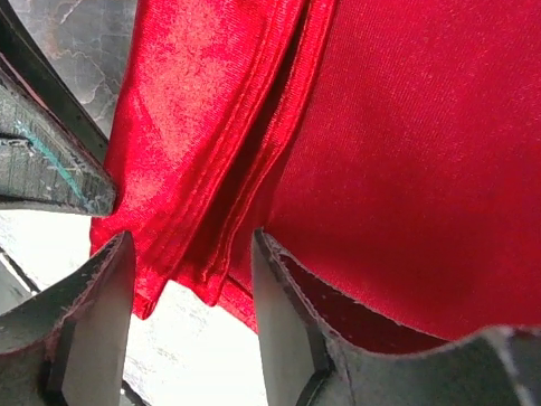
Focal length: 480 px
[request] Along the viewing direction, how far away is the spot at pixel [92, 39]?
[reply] 177 millimetres.
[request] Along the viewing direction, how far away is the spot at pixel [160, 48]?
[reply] 148 millimetres.
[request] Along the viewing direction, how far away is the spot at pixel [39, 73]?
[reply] 155 millimetres.
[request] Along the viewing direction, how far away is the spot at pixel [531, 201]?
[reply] 115 millimetres.
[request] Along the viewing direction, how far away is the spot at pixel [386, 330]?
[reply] 80 millimetres.
